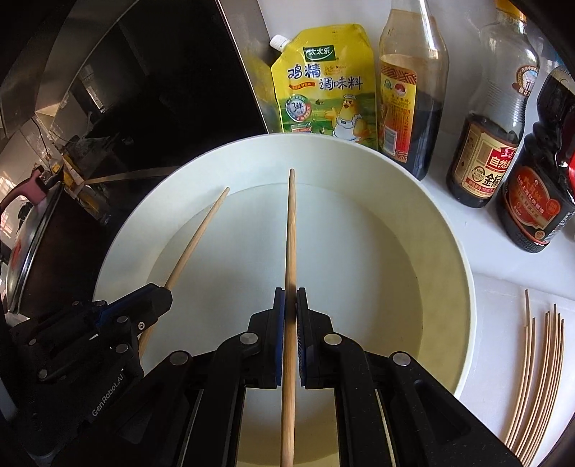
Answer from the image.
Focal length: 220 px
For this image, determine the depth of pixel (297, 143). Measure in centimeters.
Seen from the camera, pixel (297, 143) lies at a depth of 18.2 centimeters.

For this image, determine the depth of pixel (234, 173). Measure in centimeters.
Seen from the camera, pixel (234, 173) lies at a depth of 21.6 centimeters.

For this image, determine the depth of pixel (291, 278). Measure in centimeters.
Seen from the camera, pixel (291, 278) lies at a depth of 12.8 centimeters.

